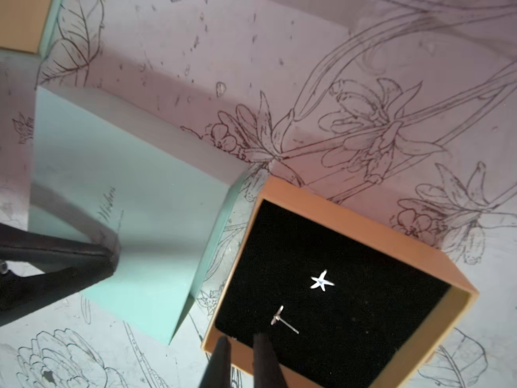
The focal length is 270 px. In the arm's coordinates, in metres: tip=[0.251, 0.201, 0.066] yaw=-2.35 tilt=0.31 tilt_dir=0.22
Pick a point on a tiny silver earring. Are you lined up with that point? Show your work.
Tiny silver earring: pixel (277, 319)
Spot straight below the gripper: (264, 283)
Offset right in the picture ~ 0.008 m
Offset up in the picture ~ -0.019 m
Picture right, in the arm's axes = (cos(yaw), sin(yaw)) = (cos(-2.35), sin(-2.35)) = (-0.703, -0.711)
Picture up, in the arm's axes = (-sin(yaw), cos(yaw)) = (0.711, -0.703)
Move = offset right * picture right + offset up * picture up = 0.008 * (-0.703, -0.711) + (-0.019) * (0.711, -0.703) = (-0.019, 0.008) m
Target = tip + move = (0.251, 0.201) + (-0.019, 0.008) = (0.232, 0.209) m
Distance to move = sqrt((-0.019)**2 + 0.008**2) = 0.021 m
Lined up (within 0.02 m)? 0.021 >= 0.02, so no
